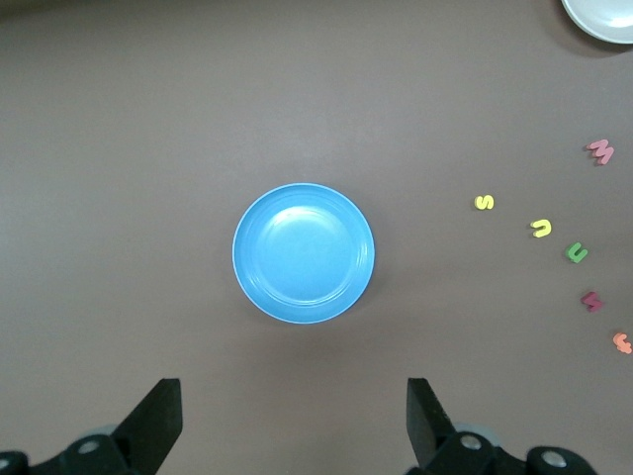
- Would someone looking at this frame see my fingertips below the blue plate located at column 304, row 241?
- Yes
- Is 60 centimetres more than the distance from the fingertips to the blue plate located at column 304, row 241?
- Yes
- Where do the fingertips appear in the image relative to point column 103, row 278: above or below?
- Below
